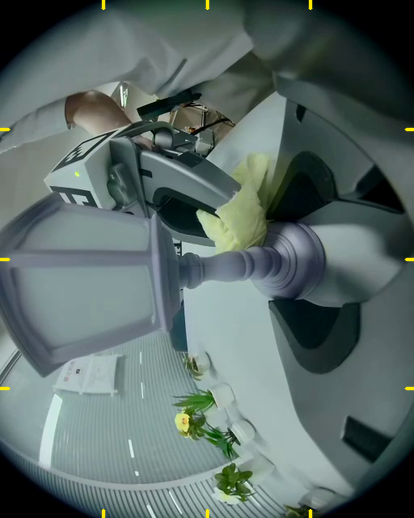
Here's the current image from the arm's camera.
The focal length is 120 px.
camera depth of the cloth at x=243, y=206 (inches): 3
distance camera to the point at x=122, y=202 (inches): 4
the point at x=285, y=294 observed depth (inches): 3
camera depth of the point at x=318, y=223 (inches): 3
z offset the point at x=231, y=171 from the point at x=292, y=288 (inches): 4
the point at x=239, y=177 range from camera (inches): 4
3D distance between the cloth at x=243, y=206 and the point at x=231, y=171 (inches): 6
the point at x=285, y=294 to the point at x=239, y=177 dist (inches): 4
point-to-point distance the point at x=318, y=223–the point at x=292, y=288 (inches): 2
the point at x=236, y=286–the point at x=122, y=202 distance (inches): 7
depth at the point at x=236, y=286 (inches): 7
